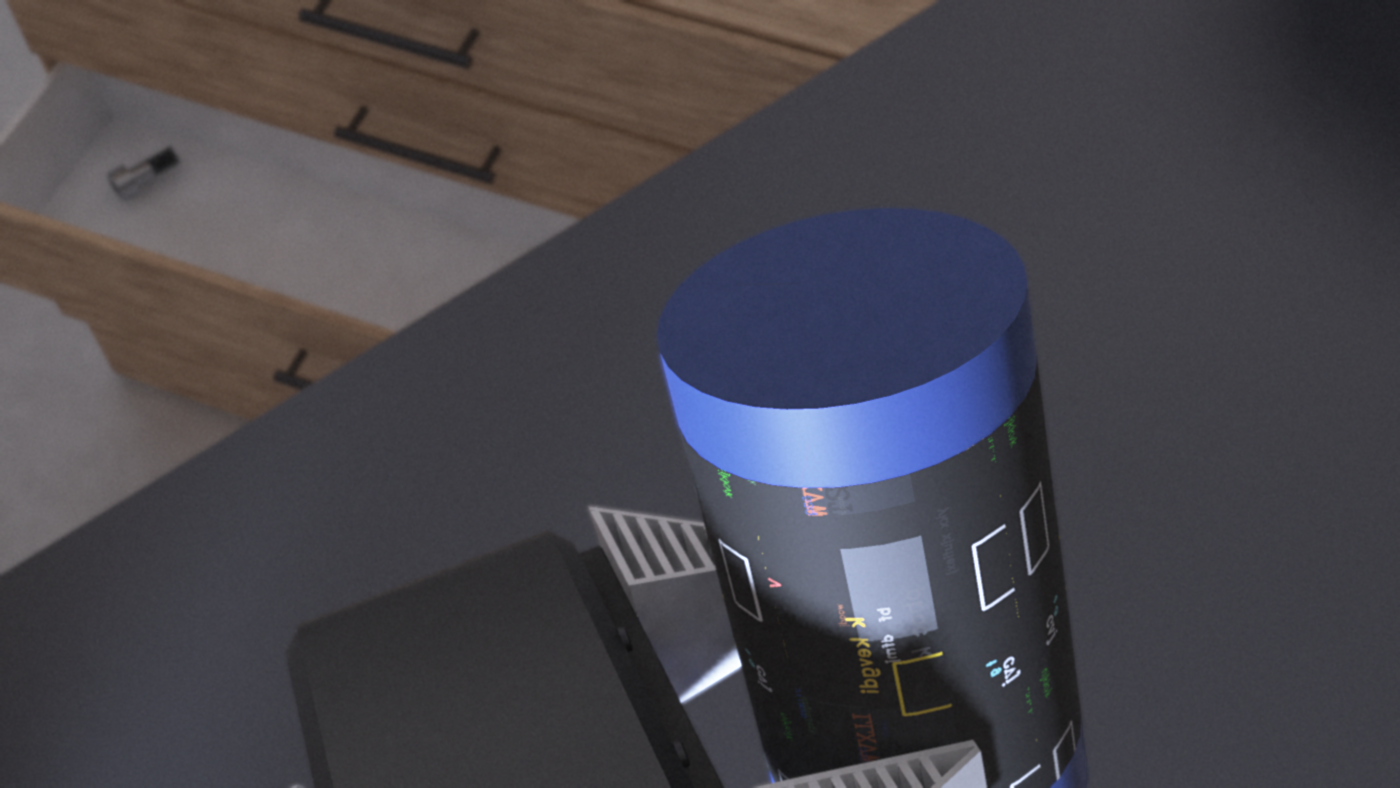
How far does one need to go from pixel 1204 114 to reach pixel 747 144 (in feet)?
0.726

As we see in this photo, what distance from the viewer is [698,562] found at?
14.29 inches

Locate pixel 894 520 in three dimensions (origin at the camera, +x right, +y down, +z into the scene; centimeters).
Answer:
(3.1, 2.0, 28.3)

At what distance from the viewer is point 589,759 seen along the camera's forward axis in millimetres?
305

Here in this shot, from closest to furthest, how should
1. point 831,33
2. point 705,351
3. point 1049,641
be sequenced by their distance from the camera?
point 705,351
point 1049,641
point 831,33

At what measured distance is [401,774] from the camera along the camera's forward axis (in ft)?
1.021

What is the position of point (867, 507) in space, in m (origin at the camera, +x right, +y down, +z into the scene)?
(0.026, 0.018, 0.281)

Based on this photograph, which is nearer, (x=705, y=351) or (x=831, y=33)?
(x=705, y=351)

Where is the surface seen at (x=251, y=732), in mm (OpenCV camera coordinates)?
(-177, 134, 710)

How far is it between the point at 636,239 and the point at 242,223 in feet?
3.083

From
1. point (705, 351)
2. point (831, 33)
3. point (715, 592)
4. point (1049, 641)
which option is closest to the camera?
point (705, 351)

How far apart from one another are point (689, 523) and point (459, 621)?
5.3 centimetres

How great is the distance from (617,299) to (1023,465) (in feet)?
1.766

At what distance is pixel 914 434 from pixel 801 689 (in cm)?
5.9

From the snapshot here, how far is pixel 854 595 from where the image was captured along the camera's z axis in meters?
0.291

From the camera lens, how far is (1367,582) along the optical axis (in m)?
0.731

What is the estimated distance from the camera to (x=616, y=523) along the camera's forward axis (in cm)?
37.0

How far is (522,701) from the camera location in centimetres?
32.0

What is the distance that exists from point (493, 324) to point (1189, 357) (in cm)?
31.0

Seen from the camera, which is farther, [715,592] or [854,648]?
[715,592]

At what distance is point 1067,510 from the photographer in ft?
2.471

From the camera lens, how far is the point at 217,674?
0.724m
